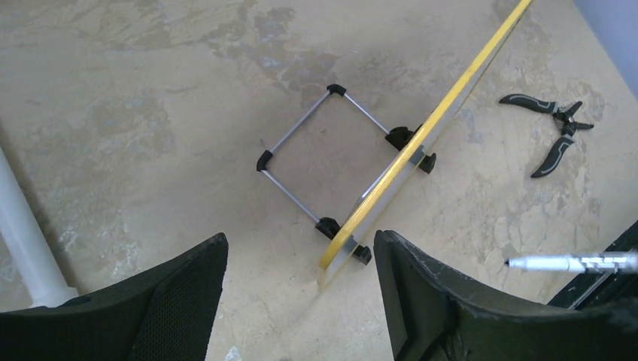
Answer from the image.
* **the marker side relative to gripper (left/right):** right
